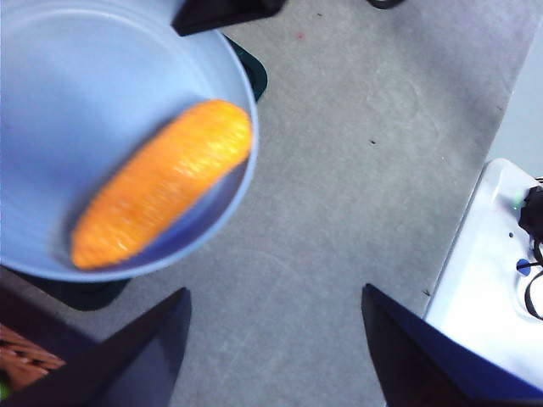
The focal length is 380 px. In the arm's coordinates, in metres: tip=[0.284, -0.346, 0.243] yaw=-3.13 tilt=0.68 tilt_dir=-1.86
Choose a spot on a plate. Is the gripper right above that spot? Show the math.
Plate: at (77, 94)
Spot straight below the gripper: (219, 310)
Gap right in the image ≈ -0.101 m
Gap up in the image ≈ 0.125 m
Image right, in the arm's axes = (cos(yaw), sin(yaw)) = (cos(-3.13), sin(-3.13)) = (-1.000, -0.012)
Image up, in the arm's axes = (-sin(yaw), cos(yaw)) = (0.012, -1.000)
Move = gap right · image right + gap up · image up = -0.101 · (-1.000, -0.012) + 0.125 · (0.012, -1.000) = (0.103, -0.124) m
New position = tip + move = (0.284, -0.346) + (0.103, -0.124) = (0.387, -0.470) m
Length of the move = √(0.103² + (-0.124)²) = 0.161 m
Lined up (within 0.02 m)? 0.161 ≥ 0.02, so no
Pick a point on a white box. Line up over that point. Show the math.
White box: at (488, 281)
Spot straight below the gripper: (219, 310)
Gap right in the image ≈ 0.281 m
Gap up in the image ≈ 0.029 m
Image right, in the arm's axes = (cos(yaw), sin(yaw)) = (cos(-3.13), sin(-3.13)) = (-1.000, -0.012)
Image up, in the arm's axes = (-sin(yaw), cos(yaw)) = (0.012, -1.000)
Move = gap right · image right + gap up · image up = 0.281 · (-1.000, -0.012) + 0.029 · (0.012, -1.000) = (-0.281, -0.032) m
New position = tip + move = (0.284, -0.346) + (-0.281, -0.032) = (0.003, -0.378) m
Length of the move = √((-0.281)² + (-0.032)²) = 0.283 m
Lined up already (within 0.02 m)? 0.283 ≥ 0.02, so no
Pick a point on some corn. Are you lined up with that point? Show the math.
Corn: at (162, 181)
Spot straight below the gripper: (219, 310)
Gap right in the image ≈ -0.047 m
Gap up in the image ≈ 0.074 m
Image right, in the arm's axes = (cos(yaw), sin(yaw)) = (cos(-3.13), sin(-3.13)) = (-1.000, -0.012)
Image up, in the arm's axes = (-sin(yaw), cos(yaw)) = (0.012, -1.000)
Move = gap right · image right + gap up · image up = -0.047 · (-1.000, -0.012) + 0.074 · (0.012, -1.000) = (0.048, -0.073) m
New position = tip + move = (0.284, -0.346) + (0.048, -0.073) = (0.332, -0.419) m
Length of the move = √(0.048² + (-0.073)²) = 0.087 m
Lined up (within 0.02 m)? 0.087 ≥ 0.02, so no
